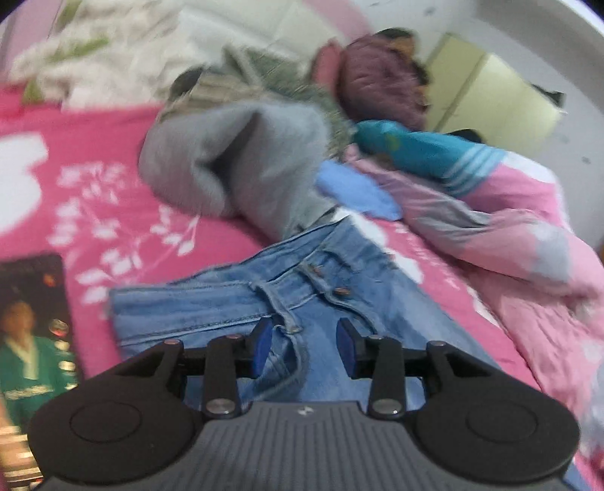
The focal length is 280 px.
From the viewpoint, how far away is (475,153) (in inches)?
21.84

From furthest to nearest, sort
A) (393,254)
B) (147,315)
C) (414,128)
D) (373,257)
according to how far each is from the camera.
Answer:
(414,128) → (393,254) → (373,257) → (147,315)

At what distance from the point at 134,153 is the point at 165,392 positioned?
13.06 inches

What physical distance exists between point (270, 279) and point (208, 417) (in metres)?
0.182

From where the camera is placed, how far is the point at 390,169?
70.2cm

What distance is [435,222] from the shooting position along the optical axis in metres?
0.566

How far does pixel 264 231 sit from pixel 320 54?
0.906m

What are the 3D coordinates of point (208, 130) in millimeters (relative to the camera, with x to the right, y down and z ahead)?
(-87, -118, 229)

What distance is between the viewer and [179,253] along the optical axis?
22.6cm

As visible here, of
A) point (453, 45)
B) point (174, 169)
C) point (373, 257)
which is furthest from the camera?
point (453, 45)

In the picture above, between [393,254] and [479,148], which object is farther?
[479,148]

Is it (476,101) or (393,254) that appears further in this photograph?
(476,101)

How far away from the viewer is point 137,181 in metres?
0.254

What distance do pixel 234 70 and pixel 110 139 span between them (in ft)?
1.632

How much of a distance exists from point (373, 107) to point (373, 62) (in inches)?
8.13

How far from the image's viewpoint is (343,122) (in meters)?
0.753

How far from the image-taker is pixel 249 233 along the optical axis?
297 mm

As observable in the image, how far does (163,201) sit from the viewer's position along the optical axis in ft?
0.853

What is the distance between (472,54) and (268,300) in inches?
90.03

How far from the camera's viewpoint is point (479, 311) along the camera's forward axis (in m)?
0.498

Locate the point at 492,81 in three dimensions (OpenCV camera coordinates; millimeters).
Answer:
(1330, -1262, 1357)

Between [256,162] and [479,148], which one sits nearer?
[256,162]

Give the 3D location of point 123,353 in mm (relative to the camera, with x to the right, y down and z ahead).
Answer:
(-98, 51, 125)
